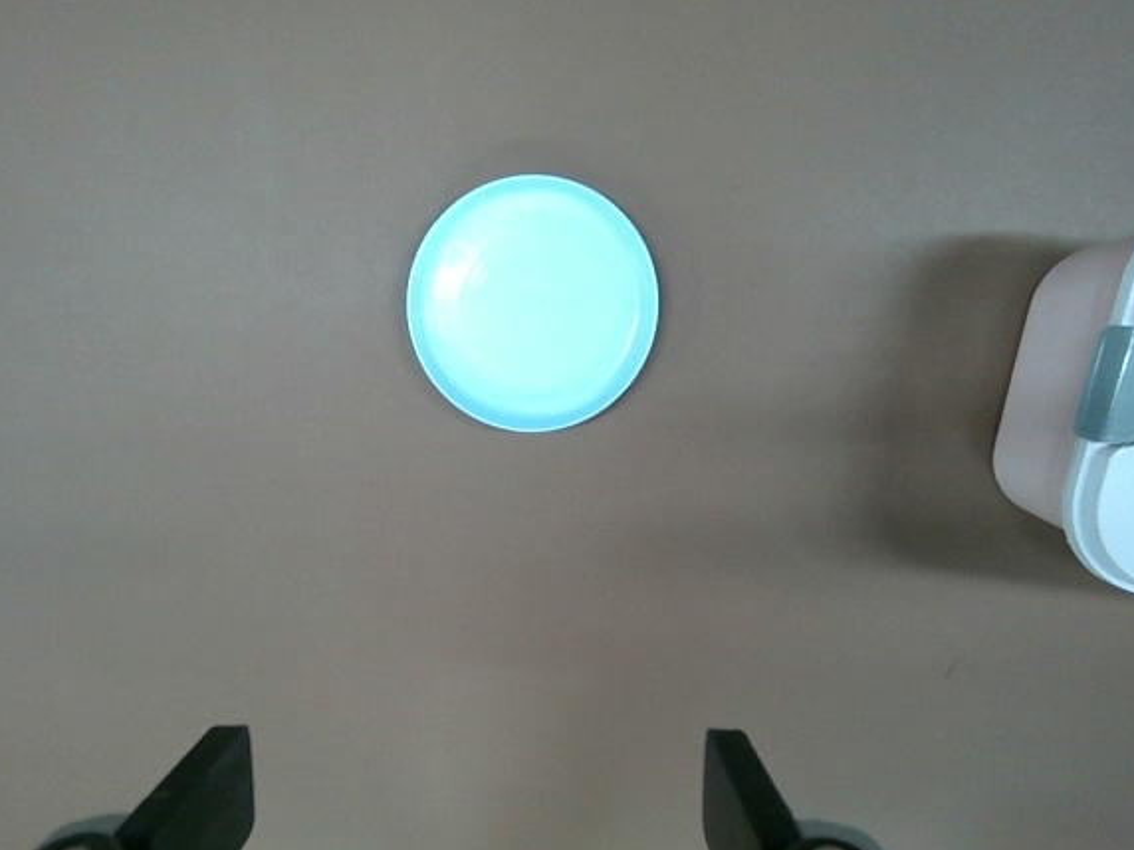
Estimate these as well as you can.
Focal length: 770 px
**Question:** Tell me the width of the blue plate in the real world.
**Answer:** 18.3 cm.

